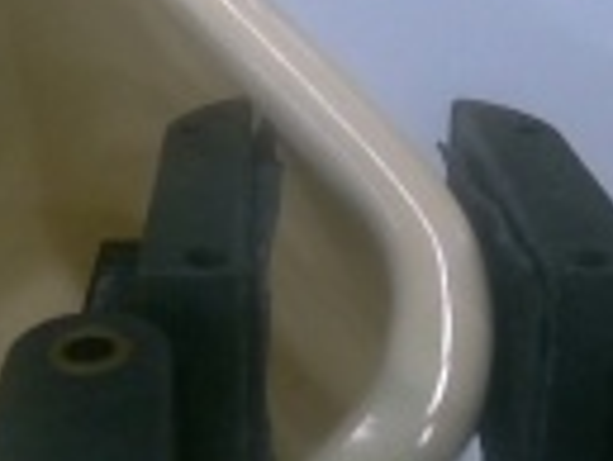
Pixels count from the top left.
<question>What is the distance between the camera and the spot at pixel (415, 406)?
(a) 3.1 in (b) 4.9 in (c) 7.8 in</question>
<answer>(a) 3.1 in</answer>
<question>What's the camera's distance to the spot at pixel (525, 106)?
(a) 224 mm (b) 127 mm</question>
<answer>(a) 224 mm</answer>
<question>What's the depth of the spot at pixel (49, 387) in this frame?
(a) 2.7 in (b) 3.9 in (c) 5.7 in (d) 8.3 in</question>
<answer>(a) 2.7 in</answer>
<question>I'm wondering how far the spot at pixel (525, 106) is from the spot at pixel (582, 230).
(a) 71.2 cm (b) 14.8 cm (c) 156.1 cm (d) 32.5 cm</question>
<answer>(b) 14.8 cm</answer>
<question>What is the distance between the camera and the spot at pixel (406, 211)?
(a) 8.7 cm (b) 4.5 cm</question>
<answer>(a) 8.7 cm</answer>
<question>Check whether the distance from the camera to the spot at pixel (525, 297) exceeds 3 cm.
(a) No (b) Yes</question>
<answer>(b) Yes</answer>
